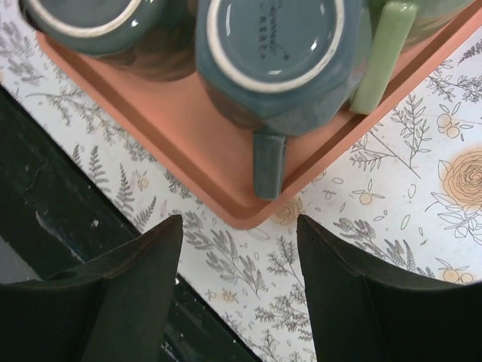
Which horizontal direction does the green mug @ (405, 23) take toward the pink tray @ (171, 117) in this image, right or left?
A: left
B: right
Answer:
A
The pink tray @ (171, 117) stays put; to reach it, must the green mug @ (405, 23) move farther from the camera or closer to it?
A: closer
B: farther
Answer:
B
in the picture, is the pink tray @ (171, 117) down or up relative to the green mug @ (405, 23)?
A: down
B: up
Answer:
A
